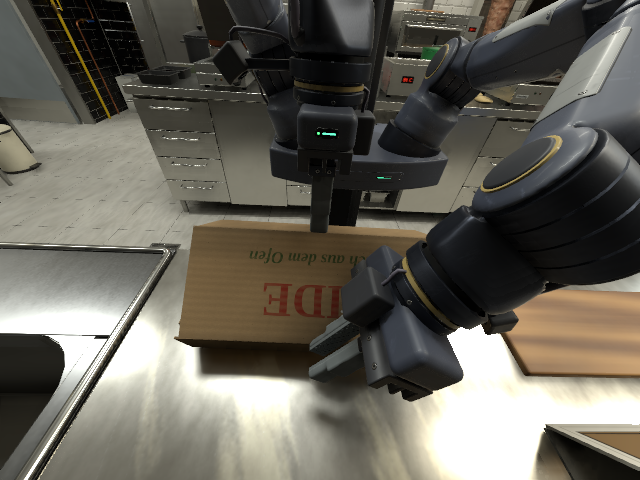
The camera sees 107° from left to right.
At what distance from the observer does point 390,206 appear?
192.4 cm

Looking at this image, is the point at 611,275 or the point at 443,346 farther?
the point at 443,346

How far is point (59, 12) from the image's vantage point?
2707 millimetres

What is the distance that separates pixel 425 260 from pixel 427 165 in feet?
1.713

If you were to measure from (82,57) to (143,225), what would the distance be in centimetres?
309.4

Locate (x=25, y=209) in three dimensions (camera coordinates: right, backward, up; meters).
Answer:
(-2.301, -1.858, 0.238)

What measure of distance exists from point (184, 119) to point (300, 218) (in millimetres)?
1011

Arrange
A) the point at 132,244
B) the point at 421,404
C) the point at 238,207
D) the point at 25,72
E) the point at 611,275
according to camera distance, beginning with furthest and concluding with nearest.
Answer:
the point at 25,72
the point at 238,207
the point at 132,244
the point at 421,404
the point at 611,275

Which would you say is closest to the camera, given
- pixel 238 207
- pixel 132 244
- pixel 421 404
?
pixel 421 404

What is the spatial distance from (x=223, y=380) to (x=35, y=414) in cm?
46.7

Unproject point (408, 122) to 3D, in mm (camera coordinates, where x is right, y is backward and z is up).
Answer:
(215, -577, 285)

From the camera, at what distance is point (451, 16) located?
2.678m

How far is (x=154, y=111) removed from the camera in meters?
1.402

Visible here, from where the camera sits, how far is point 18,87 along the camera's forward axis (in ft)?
9.639

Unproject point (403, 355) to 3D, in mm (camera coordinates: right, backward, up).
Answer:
(52, -148, -72)

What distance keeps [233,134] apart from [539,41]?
149.0 centimetres

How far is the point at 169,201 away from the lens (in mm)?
2046

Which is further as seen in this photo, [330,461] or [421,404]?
[421,404]

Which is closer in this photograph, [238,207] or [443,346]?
[443,346]

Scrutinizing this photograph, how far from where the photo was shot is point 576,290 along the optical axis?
38.9cm

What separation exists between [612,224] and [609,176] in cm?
2.2

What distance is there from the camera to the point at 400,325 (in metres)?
0.161

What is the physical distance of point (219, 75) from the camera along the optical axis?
127.9 cm
